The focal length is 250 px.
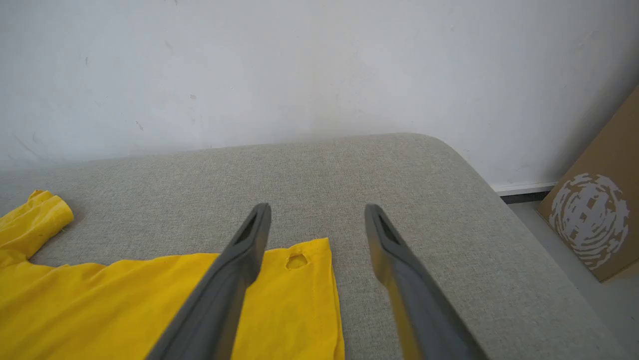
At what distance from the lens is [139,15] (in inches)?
14.12

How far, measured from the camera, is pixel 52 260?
0.231m

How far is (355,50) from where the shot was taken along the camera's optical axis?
1.398 feet

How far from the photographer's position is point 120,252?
0.238m

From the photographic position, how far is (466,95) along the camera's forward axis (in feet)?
1.653

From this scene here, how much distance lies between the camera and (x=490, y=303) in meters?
0.208

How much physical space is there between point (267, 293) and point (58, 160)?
629 millimetres

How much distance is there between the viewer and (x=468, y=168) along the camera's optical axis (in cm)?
36.3

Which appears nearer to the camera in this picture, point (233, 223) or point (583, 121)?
point (233, 223)

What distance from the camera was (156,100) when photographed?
451 millimetres

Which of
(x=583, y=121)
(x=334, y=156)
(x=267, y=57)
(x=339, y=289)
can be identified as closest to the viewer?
(x=339, y=289)

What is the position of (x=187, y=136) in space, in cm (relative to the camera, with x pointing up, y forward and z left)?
(8.6, 50.8, 27.0)

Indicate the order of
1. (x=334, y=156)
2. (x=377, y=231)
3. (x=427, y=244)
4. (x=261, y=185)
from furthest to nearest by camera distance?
(x=334, y=156), (x=261, y=185), (x=427, y=244), (x=377, y=231)

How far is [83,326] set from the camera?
18.3 centimetres

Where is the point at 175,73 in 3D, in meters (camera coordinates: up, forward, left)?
(0.182, 0.422, 0.247)

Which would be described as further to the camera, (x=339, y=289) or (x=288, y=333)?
(x=339, y=289)

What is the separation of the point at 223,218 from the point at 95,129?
422 millimetres

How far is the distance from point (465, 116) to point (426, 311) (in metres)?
0.587

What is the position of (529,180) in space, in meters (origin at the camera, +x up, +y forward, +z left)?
(-0.007, 0.699, -0.618)

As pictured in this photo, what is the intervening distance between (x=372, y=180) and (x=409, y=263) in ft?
0.834

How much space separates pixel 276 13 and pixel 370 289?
404mm

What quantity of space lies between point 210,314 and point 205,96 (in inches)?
18.60

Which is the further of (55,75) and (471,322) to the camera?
(55,75)
